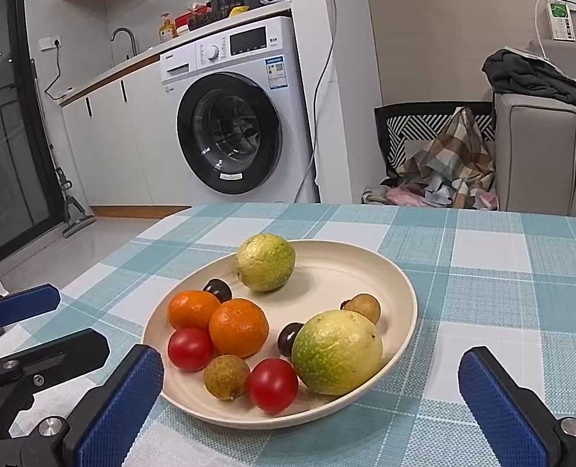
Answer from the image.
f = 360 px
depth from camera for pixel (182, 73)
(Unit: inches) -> Looks like 47.6 in.
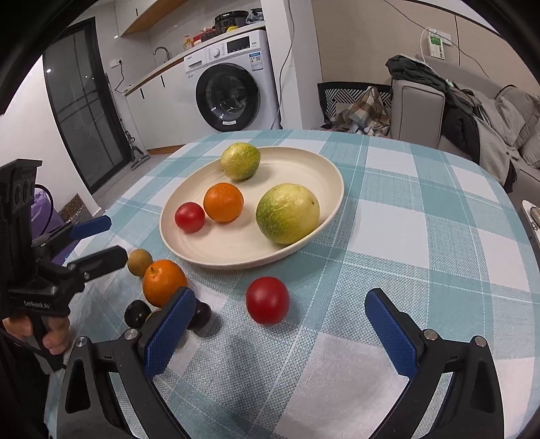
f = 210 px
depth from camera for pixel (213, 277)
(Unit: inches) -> Looks like 6.3 in.
